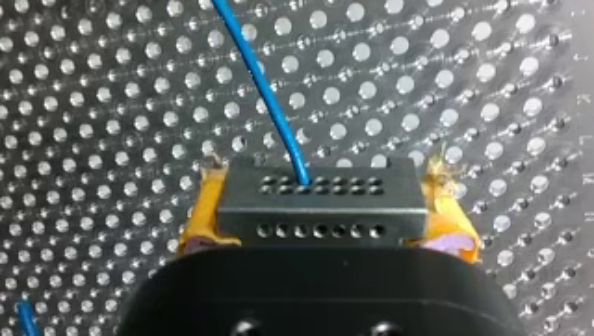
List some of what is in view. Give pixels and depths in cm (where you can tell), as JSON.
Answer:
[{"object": "blue cable", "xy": [245, 49]}, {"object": "grey connector", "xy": [318, 193]}, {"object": "perforated desk", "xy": [67, 114], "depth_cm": 36.0}]

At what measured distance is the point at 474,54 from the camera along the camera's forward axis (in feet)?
0.98

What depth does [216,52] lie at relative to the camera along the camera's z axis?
319 mm

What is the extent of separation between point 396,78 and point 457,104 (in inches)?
1.47

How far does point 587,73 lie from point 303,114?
154mm

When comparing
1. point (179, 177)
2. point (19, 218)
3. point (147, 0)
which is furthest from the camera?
point (19, 218)

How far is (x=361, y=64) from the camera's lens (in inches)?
12.33

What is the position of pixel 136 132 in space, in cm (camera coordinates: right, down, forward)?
(-9.8, -2.2, 34.7)

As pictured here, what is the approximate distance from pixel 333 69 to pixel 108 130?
0.14 m

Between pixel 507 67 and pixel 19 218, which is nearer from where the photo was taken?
pixel 507 67

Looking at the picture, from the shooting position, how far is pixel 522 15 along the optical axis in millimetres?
286

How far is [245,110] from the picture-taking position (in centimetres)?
32.5

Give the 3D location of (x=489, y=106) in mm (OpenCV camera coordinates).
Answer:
(107, -34, 306)

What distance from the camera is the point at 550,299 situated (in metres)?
0.33

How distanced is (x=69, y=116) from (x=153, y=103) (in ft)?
0.20

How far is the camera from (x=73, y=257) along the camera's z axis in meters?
0.39

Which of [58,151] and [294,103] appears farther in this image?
[58,151]

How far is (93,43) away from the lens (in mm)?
338
